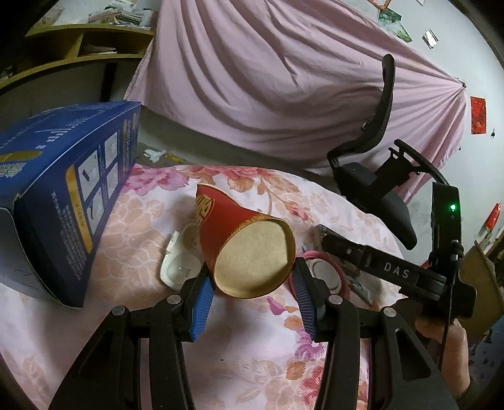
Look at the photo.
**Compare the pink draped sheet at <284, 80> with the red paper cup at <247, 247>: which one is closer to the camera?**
The red paper cup

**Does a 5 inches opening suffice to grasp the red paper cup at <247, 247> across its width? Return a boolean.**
True

